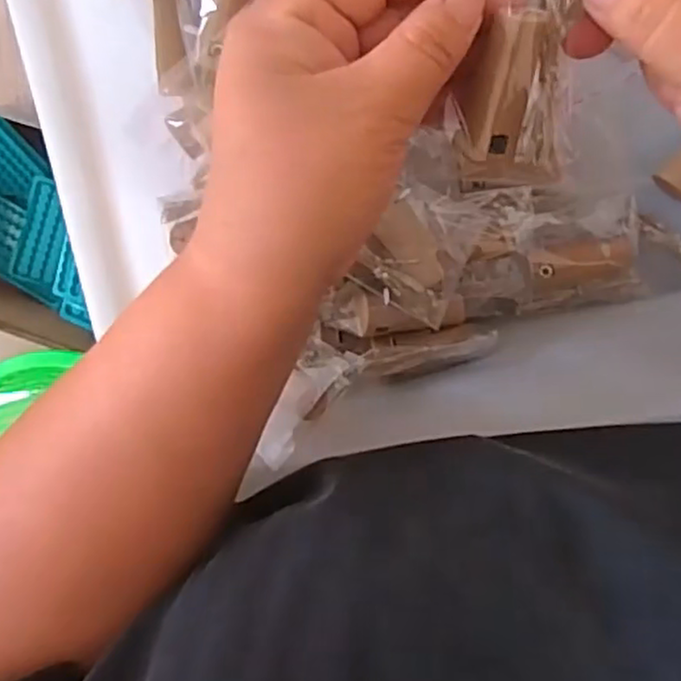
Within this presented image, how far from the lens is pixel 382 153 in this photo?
19.3 cm

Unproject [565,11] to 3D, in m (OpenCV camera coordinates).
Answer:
(0.072, -0.105, 0.208)

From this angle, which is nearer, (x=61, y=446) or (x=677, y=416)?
(x=61, y=446)

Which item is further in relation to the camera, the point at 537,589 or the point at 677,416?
the point at 677,416

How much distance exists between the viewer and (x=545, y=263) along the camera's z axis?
35.3 cm

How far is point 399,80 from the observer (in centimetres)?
18.7

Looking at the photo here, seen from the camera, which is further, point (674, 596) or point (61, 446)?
point (61, 446)

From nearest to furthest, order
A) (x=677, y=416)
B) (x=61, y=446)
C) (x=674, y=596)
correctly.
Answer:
(x=674, y=596) → (x=61, y=446) → (x=677, y=416)

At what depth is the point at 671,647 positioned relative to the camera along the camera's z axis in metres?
0.183

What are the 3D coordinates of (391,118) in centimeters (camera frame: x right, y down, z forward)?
(1.5, -6.4, 18.9)

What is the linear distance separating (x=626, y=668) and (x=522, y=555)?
0.114 ft

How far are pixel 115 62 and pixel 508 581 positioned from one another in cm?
24.1

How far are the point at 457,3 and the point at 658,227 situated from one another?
0.197 metres

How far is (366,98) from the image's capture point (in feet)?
0.606

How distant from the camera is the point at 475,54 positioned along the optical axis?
8.46 inches

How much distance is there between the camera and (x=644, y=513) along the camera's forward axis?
0.675 feet

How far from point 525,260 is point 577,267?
0.028 metres

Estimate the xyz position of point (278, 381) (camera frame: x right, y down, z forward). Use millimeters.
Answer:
(-22, 12, 251)

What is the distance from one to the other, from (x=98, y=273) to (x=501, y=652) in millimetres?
195

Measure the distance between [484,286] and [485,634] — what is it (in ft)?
0.628

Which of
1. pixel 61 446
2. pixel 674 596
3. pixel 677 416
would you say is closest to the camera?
pixel 674 596

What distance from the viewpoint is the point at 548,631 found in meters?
0.192

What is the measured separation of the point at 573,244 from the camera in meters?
0.359
